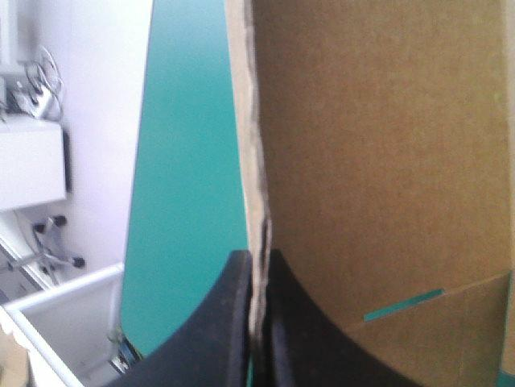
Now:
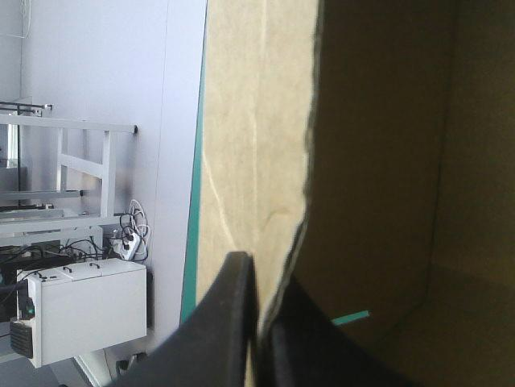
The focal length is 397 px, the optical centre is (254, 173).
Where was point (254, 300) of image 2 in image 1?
on the gripper
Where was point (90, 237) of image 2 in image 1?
out of view
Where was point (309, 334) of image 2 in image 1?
on the gripper
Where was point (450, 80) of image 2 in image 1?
out of view
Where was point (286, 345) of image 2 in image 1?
on the gripper
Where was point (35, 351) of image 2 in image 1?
out of view
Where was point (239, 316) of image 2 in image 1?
on the gripper
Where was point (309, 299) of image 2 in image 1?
on the gripper
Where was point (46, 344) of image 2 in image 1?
out of view
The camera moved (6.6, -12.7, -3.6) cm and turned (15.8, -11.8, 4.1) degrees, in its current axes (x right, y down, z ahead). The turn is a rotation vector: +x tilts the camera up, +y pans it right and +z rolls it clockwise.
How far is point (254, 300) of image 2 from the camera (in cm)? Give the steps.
In image 1: it moves with the camera, so can't triangulate
Depth ≈ 9.8 cm
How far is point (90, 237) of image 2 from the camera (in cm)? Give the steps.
In image 1: out of view, so can't triangulate
Depth ≈ 286.9 cm
